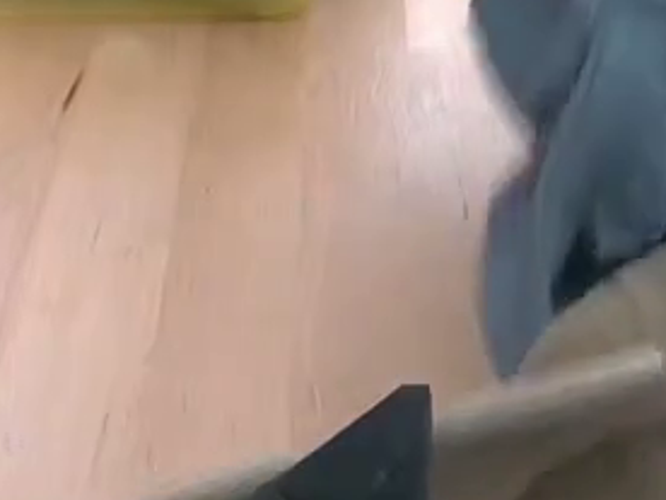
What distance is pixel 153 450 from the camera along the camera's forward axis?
0.253 meters

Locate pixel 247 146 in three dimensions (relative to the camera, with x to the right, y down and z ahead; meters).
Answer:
(-0.033, -0.042, 0.341)

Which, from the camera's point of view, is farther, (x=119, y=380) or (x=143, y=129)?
(x=143, y=129)

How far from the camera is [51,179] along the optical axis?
12.95 inches

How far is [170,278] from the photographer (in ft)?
0.975

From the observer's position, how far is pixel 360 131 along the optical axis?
347 mm

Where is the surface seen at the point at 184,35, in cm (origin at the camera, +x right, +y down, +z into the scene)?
(-6.6, -9.8, 38.8)

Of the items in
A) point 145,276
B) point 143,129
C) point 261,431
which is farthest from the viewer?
point 143,129

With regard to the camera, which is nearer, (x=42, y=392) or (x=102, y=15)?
(x=42, y=392)

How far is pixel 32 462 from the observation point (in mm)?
252

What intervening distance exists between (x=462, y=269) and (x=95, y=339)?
0.428 feet

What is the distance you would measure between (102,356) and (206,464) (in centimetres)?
5.5

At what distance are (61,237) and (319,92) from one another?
12.5 centimetres

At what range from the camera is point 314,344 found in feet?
0.909

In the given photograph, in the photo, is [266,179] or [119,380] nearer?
[119,380]

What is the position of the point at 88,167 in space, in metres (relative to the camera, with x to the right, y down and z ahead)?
(-0.093, -0.031, 0.334)

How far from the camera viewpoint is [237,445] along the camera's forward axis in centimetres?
25.3

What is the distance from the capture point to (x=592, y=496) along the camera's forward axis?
20.5 cm

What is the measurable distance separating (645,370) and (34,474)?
0.598 feet

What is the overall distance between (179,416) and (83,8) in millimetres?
215

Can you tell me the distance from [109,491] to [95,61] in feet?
0.672

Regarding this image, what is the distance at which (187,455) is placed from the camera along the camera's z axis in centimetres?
25.2

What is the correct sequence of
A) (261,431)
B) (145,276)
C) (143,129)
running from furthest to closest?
(143,129) → (145,276) → (261,431)
